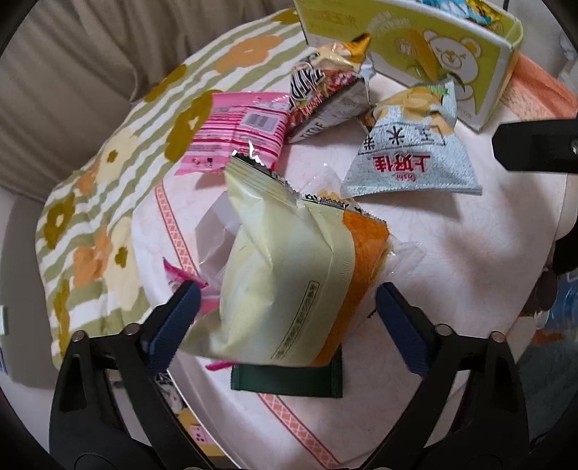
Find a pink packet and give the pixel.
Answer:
(235, 134)

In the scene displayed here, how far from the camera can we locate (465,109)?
0.16 m

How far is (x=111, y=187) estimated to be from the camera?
0.66 m

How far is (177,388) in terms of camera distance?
0.439 ft

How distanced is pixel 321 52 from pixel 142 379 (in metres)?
0.26

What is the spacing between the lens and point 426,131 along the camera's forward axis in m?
0.13

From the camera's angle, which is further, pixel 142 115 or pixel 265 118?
pixel 142 115

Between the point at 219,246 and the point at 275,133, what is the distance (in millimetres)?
120

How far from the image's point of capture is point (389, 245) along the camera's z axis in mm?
161

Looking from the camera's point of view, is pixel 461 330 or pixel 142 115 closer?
pixel 461 330

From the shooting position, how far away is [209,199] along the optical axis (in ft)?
0.78

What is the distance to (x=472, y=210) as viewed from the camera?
0.506 feet

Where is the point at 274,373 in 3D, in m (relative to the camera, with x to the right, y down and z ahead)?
(-0.013, 0.125, 0.153)

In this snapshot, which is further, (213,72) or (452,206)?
(213,72)

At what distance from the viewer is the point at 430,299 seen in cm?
14.5

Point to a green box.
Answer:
(452,47)

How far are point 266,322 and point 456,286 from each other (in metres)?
0.16

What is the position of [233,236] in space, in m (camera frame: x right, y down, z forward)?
(-0.037, 0.010, 0.146)

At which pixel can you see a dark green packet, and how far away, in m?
[289, 380], 0.149 m

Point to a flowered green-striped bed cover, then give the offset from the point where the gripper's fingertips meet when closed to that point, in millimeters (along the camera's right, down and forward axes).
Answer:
[108,181], offset (-735, -199, 547)

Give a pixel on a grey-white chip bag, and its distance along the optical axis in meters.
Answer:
(415, 156), 0.134 meters

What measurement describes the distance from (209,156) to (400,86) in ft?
0.81

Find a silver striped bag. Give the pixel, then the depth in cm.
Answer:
(325, 94), 16.3 cm
